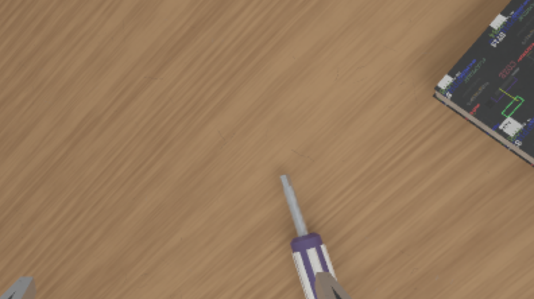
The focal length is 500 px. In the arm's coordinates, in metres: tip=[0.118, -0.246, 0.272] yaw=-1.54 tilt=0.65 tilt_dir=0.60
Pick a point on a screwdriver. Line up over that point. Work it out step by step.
Screwdriver: pixel (306, 249)
Where the gripper would land, going straight down: (326, 219)
Offset right in the image ≈ -0.011 m
Offset up in the image ≈ -0.021 m
Image right, in the arm's axes = (cos(yaw), sin(yaw)) = (cos(-1.54), sin(-1.54)) = (0.031, -1.000)
Image up, in the arm's axes = (-sin(yaw), cos(yaw)) = (1.000, 0.031)
Move = offset right · image right + offset up · image up = -0.011 · (0.031, -1.000) + (-0.021) · (1.000, 0.031) = (-0.021, 0.010) m
Goal = tip + move = (0.118, -0.246) + (-0.021, 0.010) = (0.097, -0.236) m
Distance to move = √((-0.021)² + 0.010²) = 0.023 m
Already lined up (within 0.02 m)? 0.023 ≥ 0.02, so no
